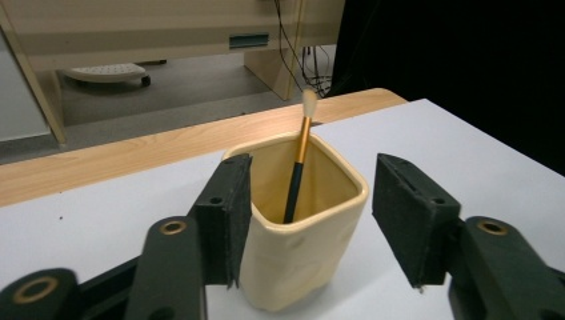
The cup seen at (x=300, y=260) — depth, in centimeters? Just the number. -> 17.9
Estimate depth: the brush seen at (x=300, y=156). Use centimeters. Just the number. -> 21.9
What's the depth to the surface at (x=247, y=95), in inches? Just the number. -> 67.1
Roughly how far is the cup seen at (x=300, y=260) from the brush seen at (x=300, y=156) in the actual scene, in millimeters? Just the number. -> 76
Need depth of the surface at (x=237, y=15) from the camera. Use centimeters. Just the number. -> 129.0
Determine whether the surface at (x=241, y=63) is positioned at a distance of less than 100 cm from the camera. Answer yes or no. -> no
